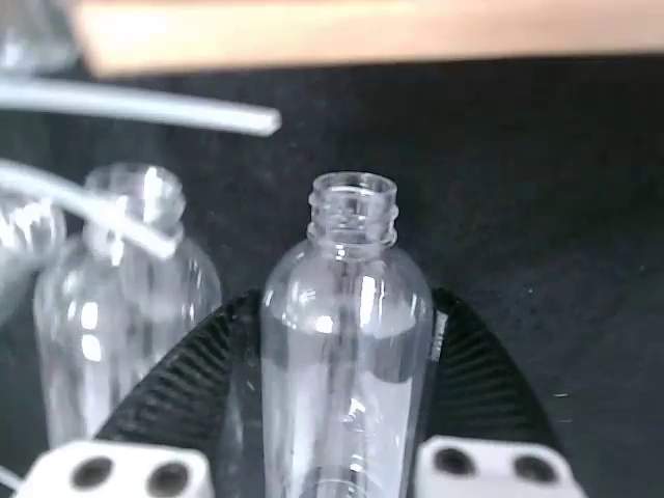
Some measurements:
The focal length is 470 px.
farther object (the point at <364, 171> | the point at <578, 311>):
The point at <578, 311>
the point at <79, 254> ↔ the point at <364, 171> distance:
8.1 cm
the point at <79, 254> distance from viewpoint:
12.9 cm
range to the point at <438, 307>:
12.2 cm
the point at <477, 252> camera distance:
12.8 cm
